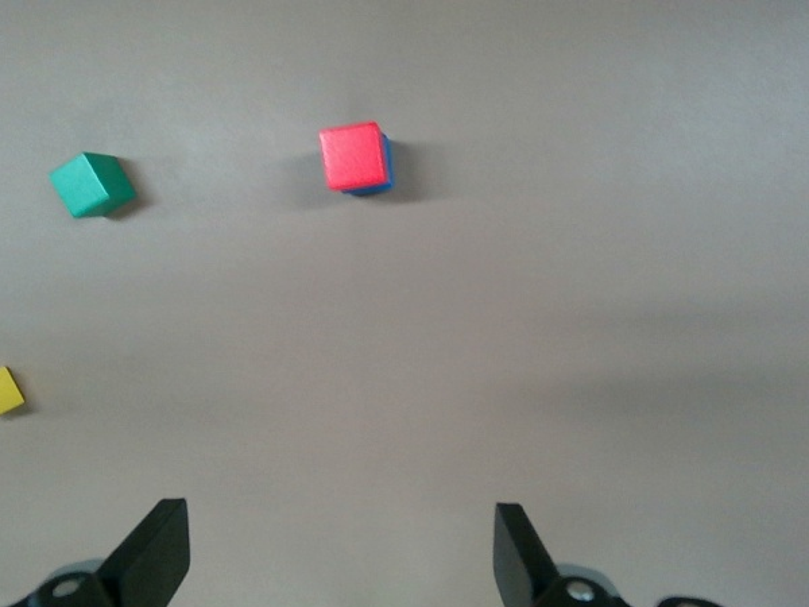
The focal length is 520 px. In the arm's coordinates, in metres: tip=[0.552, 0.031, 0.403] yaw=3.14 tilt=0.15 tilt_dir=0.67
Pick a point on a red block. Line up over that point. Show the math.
Red block: pixel (355, 149)
Spot straight below the gripper: (411, 303)
Error right in the image ~ -0.042 m
Error up in the image ~ 0.148 m
Image right, in the arm's axes = (cos(yaw), sin(yaw)) = (cos(3.14), sin(3.14)) = (-1.000, 0.002)
Image up, in the arm's axes = (-sin(yaw), cos(yaw)) = (-0.002, -1.000)
Move = error right * image right + error up * image up = -0.042 * (-1.000, 0.002) + 0.148 * (-0.002, -1.000) = (0.042, -0.148) m
Target = tip + move = (0.552, 0.031) + (0.042, -0.148) = (0.594, -0.117) m
Distance to move = sqrt(0.042**2 + (-0.148)**2) = 0.154 m
Lined up before moving (within 0.02 m)? 0.154 >= 0.02, so no
